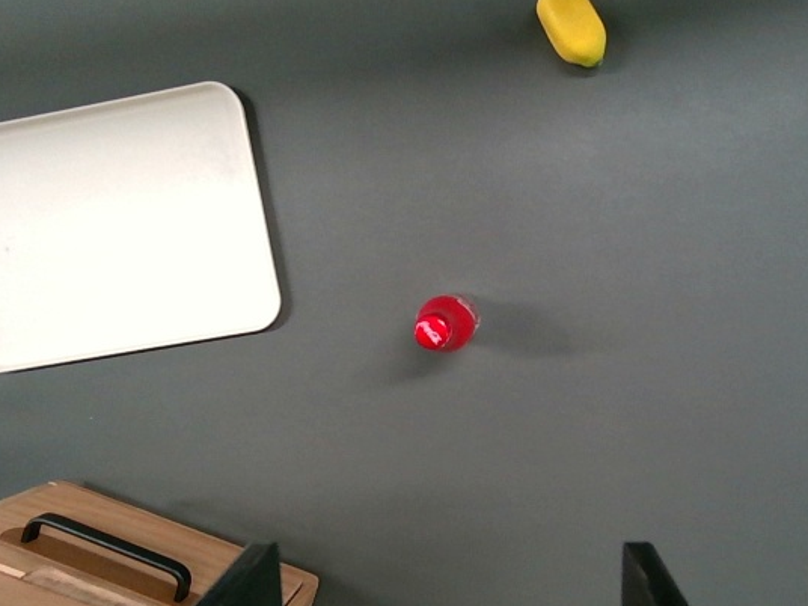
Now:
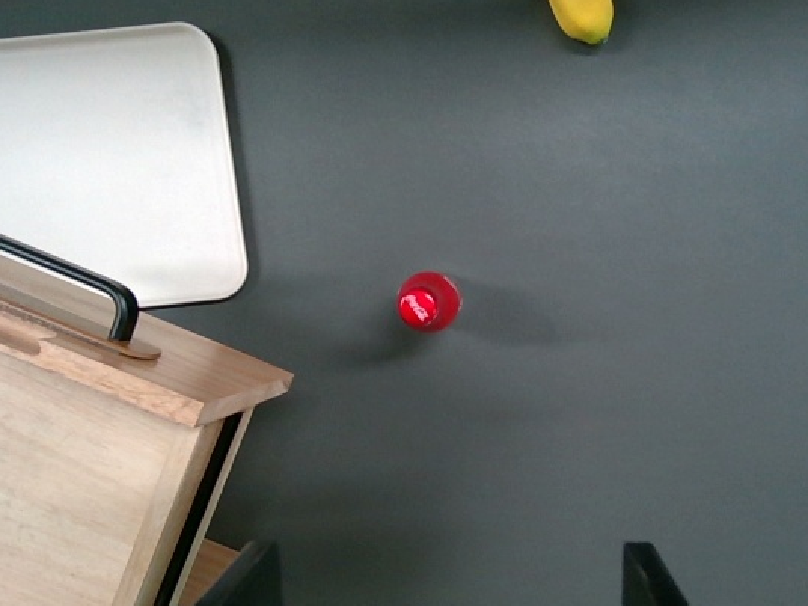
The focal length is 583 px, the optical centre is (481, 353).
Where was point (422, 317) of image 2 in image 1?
[436, 340]
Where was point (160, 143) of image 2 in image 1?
[196, 191]
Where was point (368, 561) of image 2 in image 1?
[406, 569]
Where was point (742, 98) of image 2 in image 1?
[740, 105]
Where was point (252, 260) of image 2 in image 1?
[284, 292]
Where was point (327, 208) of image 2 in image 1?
[349, 240]
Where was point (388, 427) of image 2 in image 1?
[417, 441]
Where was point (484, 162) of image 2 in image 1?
[493, 186]
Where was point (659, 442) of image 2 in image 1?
[679, 444]
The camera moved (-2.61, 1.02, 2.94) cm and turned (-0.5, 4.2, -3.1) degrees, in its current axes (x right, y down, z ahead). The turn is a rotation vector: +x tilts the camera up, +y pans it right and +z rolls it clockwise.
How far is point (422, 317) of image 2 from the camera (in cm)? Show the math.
Match in image 1: (436, 340)
Lens distortion: small
With the camera's turn undone = (436, 340) rotated by (0.5, -4.2, 3.1) degrees = (394, 331)
Parallax in x = 394 − 422 = -28 px
Pixels from centre = 394 − 481 = -87 px
Depth = (focal length × move right − pixels from centre × move ahead) / parallax = (583 × (-2.61) − (-87) × 2.94) / (-28) = (-1521.63 − (-255.78)) / (-28) = -1265.85 / (-28) = 45.2 cm
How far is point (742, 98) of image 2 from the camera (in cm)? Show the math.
Match in image 1: (740, 105)
Lens distortion: small
With the camera's turn undone = (740, 105) rotated by (0.5, -4.2, 3.1) degrees = (704, 119)
Parallax in x = 704 − 742 = -38 px
Pixels from centre = 704 − 481 = 223 px
Depth = (focal length × move right − pixels from centre × move ahead) / parallax = (583 × (-2.61) − 223 × 2.94) / (-38) = (-1521.63 − 655.62) / (-38) = -2177.25 / (-38) = 57.3 cm
